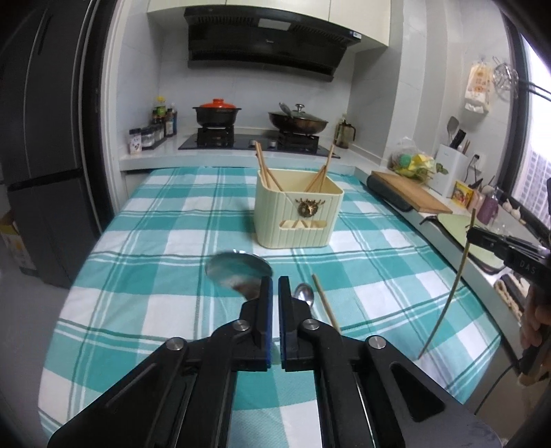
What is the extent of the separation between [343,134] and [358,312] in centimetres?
124.8

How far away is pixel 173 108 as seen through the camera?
3.335 feet

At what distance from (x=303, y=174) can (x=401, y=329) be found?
1.255ft

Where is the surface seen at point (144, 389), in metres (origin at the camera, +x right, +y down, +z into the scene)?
(-0.040, 0.051, 0.043)

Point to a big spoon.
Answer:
(237, 270)

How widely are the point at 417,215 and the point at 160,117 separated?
1.30 m

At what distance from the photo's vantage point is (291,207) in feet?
1.25

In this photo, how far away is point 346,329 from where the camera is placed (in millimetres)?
282

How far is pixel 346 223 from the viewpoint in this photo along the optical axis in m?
0.55

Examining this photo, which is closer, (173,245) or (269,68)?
(173,245)

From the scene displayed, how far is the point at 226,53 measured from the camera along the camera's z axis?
86.7 centimetres

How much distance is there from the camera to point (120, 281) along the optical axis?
0.29 metres

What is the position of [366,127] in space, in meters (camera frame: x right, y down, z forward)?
(0.562, -0.610, 1.103)

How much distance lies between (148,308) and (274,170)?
1.224 feet

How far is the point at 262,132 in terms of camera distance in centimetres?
126.6

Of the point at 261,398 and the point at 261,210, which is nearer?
the point at 261,398

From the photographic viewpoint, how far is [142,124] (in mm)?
848

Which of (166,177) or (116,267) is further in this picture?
(166,177)
